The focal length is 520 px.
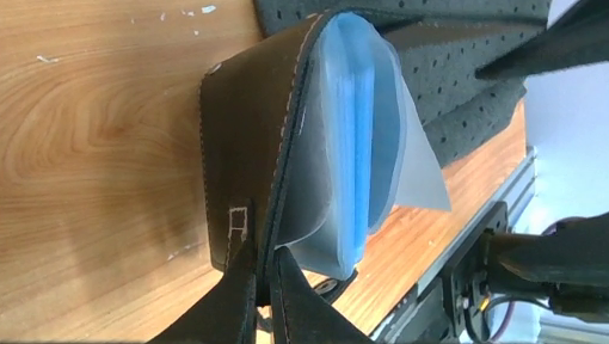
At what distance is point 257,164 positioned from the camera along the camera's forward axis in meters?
0.130

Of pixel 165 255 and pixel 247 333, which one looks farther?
pixel 165 255

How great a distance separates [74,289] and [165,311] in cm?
4.2

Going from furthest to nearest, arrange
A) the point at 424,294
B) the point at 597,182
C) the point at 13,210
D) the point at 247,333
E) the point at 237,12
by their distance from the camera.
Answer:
the point at 597,182, the point at 424,294, the point at 237,12, the point at 13,210, the point at 247,333

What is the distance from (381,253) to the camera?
359mm

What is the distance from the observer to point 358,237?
0.132m

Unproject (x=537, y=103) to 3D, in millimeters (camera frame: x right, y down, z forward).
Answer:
(338, -99, 775)

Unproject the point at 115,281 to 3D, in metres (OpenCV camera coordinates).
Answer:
(-0.068, 0.039, 0.179)

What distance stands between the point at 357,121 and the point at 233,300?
0.057 meters

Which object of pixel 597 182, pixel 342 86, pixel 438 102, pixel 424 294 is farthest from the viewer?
pixel 597 182

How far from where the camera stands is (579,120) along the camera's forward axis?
75.6 cm

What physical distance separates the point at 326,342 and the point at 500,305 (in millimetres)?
580

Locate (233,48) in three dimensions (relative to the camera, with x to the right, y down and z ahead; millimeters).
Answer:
(-32, -55, 229)

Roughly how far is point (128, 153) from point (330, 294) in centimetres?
15.9

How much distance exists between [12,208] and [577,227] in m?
0.190

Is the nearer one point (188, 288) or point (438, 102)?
point (188, 288)

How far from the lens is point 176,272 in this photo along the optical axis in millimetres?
203

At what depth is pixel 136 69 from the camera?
18.6 centimetres

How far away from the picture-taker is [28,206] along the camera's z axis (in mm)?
153

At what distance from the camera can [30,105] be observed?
0.153 m

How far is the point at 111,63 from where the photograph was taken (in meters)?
0.177

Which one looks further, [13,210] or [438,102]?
[438,102]

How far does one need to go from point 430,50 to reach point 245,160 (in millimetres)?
222
